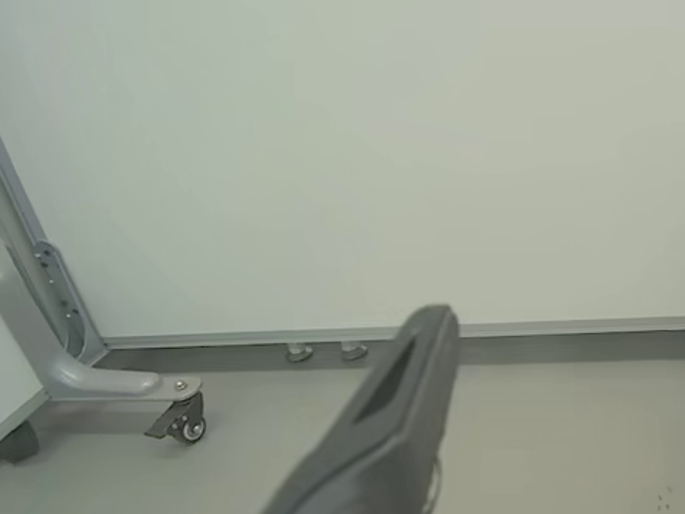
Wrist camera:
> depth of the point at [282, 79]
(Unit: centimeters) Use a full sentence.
Measured from the camera, the point at [282, 79] is 90.3 cm away.
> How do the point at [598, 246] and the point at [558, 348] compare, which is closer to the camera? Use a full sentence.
Between the point at [558, 348] and the point at [598, 246], the nearer to the camera turns out to be the point at [598, 246].
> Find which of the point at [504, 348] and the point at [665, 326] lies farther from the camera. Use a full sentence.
Between the point at [504, 348] and the point at [665, 326], the object deeper in the scene is the point at [504, 348].
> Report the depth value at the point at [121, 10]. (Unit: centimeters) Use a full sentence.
The range from the camera to the point at [121, 10] is 93.9 cm.
